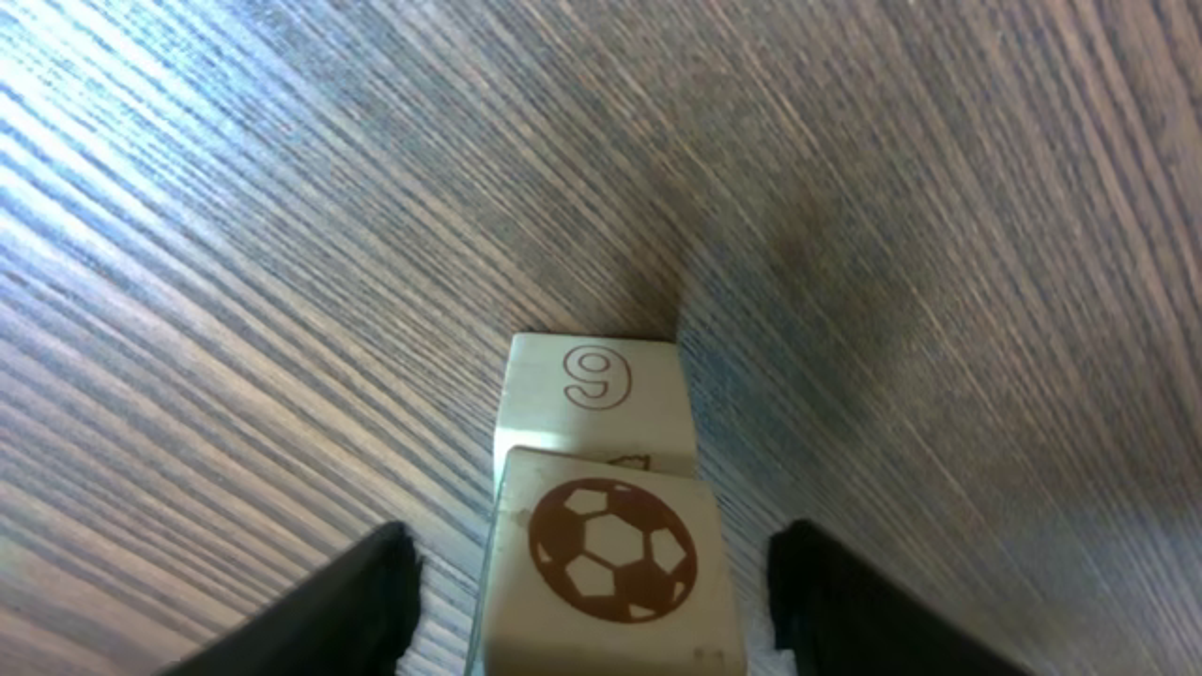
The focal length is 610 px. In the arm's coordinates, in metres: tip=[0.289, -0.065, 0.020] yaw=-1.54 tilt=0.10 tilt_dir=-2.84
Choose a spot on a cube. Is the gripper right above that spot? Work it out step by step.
Cube: pixel (607, 594)
Spot straight below the gripper: (593, 416)
Error right in the image ≈ 0.001 m
Error up in the image ≈ 0.020 m (measured parallel to the ground, though from here the point appears below the landing spot)
Image right, in the arm's axes = (cos(yaw), sin(yaw)) = (cos(-1.54), sin(-1.54)) = (0.031, -1.000)
Image up, in the arm's axes = (-sin(yaw), cos(yaw)) = (1.000, 0.031)
Move = error right × image right + error up × image up = 0.001 × (0.031, -1.000) + 0.020 × (1.000, 0.031) = (0.020, 0.000) m
New position = tip + move = (0.289, -0.065) + (0.020, 0.000) = (0.309, -0.065) m
Length of the move = √(0.020² + 0.000²) = 0.02000 m
Lined up (within 0.02 m)? 0.02000 ≥ 0.02, so no
